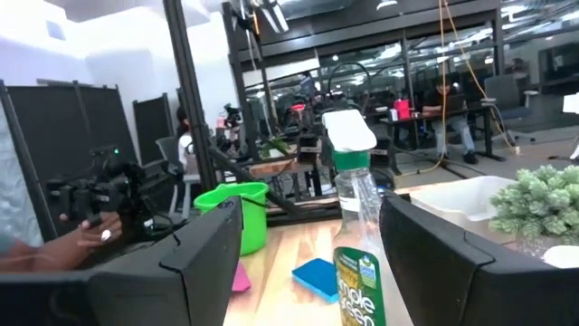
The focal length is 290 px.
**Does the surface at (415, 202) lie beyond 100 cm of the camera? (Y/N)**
N

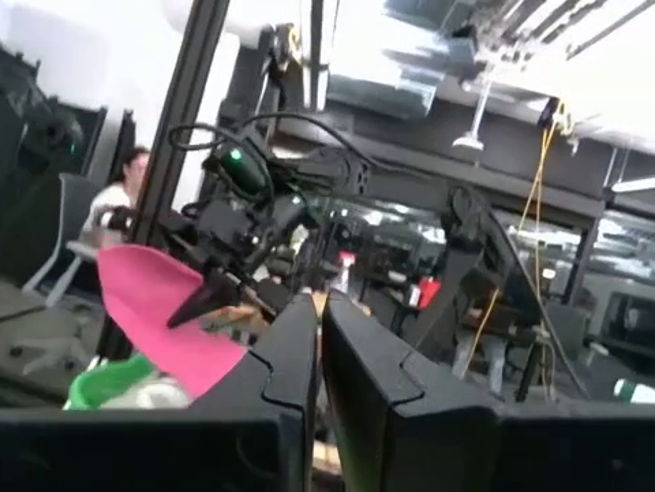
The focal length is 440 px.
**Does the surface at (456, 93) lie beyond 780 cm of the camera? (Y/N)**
N

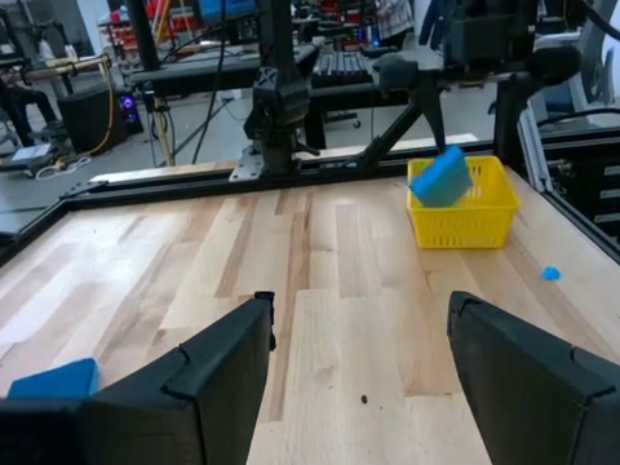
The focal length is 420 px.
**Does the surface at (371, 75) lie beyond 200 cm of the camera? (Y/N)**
N

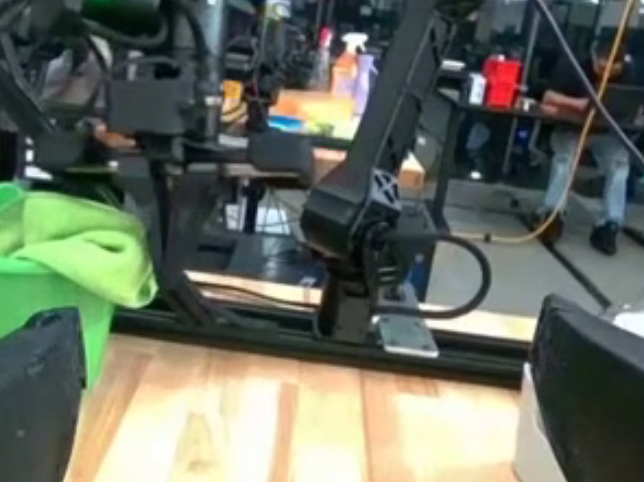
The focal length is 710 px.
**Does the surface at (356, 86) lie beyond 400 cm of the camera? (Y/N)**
N

